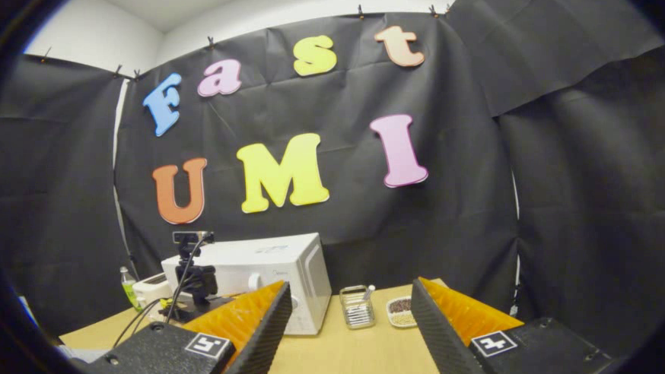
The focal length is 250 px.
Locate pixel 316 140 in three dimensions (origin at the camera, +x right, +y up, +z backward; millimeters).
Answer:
(-60, 201, -911)

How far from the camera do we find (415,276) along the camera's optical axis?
0.808 meters

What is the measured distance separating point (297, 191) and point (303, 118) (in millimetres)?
325

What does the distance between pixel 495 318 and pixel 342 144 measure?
0.852m

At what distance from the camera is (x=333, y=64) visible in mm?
925

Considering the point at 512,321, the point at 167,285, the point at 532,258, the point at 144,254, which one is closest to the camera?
the point at 512,321

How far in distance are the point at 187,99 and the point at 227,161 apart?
44.1 cm

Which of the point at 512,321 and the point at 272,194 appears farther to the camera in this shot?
the point at 272,194

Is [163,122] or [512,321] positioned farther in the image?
[163,122]

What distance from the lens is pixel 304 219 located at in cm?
88.4

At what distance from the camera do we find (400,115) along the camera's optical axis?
86.5 centimetres

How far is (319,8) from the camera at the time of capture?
3.355ft

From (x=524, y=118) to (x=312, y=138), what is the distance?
2.576 ft

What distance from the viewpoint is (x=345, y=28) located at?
94.1 cm

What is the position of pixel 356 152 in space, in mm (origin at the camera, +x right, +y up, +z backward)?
(87, 143, -881)

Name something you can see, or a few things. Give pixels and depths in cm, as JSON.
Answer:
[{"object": "rack", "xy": [355, 306], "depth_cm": 53.9}, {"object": "microwave", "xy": [268, 274], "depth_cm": 49.2}, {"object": "dish", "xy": [399, 311], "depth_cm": 54.3}]

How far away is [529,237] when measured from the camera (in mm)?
652

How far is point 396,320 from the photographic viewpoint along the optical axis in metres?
0.501
